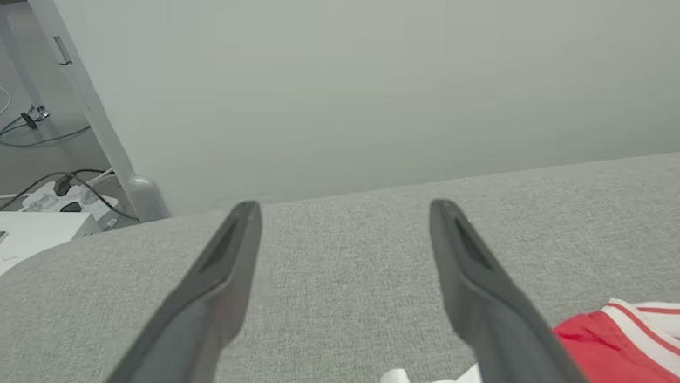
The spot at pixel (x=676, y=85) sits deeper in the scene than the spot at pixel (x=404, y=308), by 295 millimetres.
